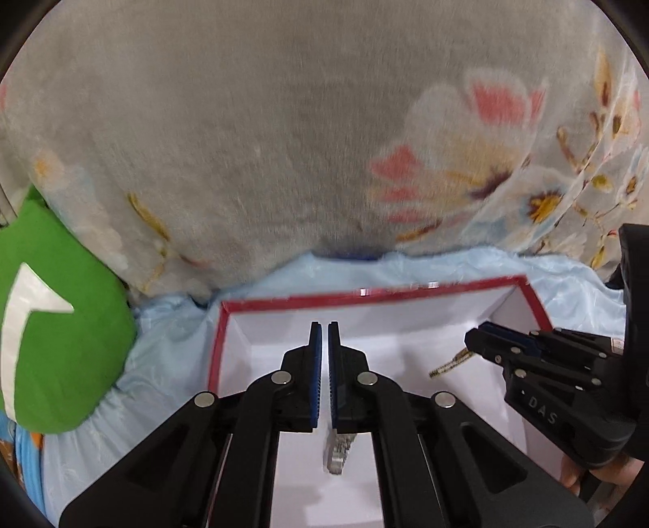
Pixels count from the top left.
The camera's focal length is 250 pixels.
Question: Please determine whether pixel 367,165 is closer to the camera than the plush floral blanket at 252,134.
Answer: No

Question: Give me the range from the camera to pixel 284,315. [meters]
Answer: Roughly 0.227 m from the viewpoint.

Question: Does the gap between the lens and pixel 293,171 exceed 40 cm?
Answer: No

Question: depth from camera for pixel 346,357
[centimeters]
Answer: It's 9.0 cm away.

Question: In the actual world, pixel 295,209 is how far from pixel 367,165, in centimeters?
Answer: Straight line: 8.0 cm.

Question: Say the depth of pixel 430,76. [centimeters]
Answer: About 12.7 cm.

